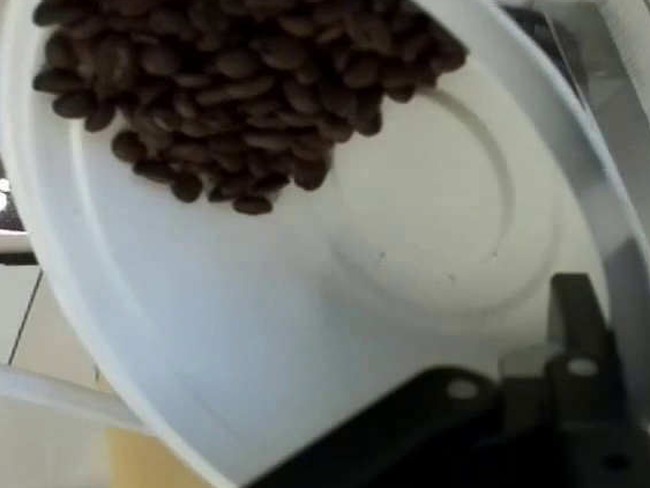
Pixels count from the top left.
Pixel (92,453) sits 0.837 m from the camera.
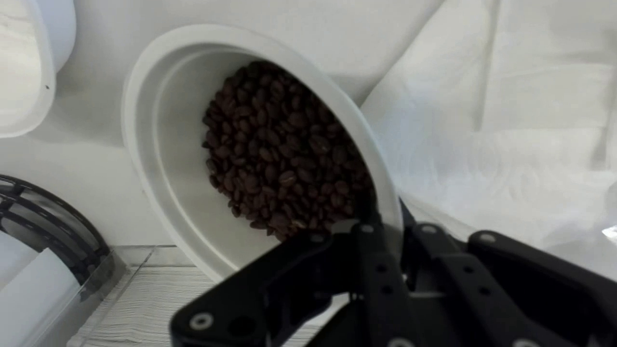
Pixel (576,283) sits 0.097 m from the camera.
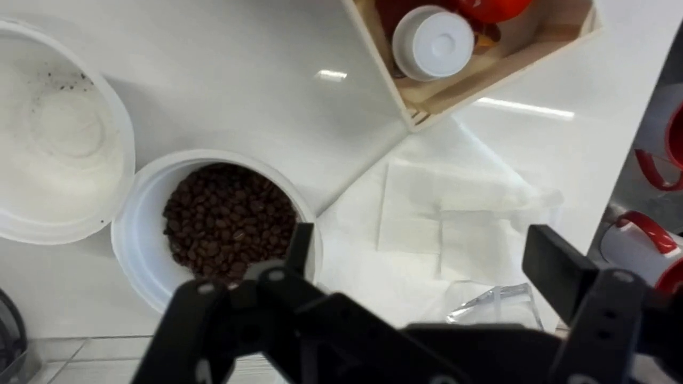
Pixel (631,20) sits 0.286 m from the camera.
